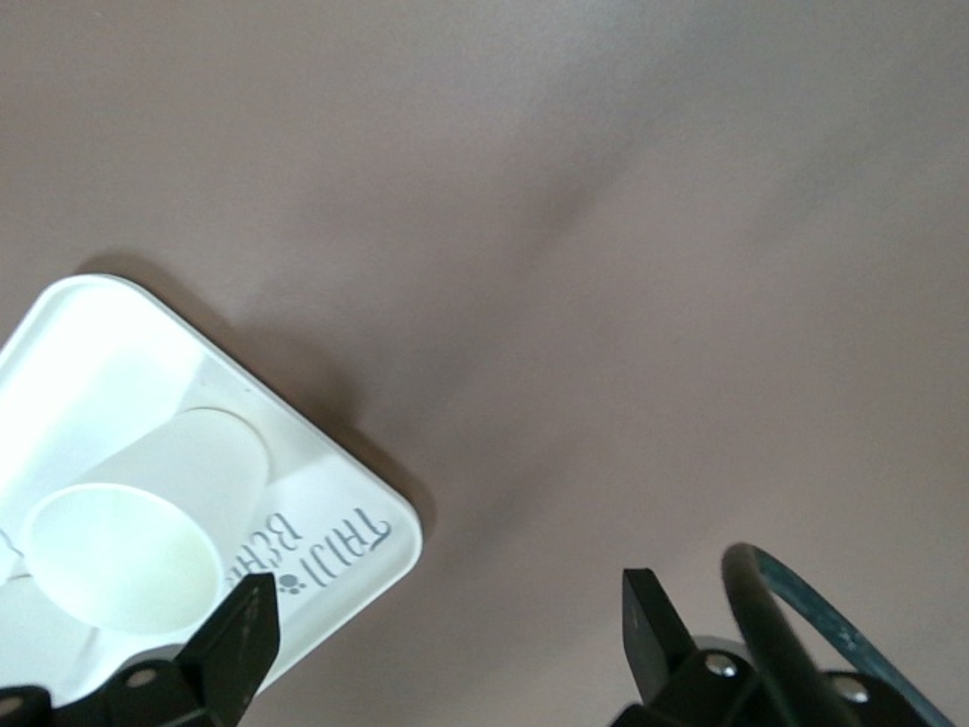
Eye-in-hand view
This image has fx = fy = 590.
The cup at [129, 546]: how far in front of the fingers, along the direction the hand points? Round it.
Approx. 0.10 m.
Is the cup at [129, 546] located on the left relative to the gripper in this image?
yes
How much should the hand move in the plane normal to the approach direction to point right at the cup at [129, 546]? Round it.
0.15 m left, 0.03 m down.
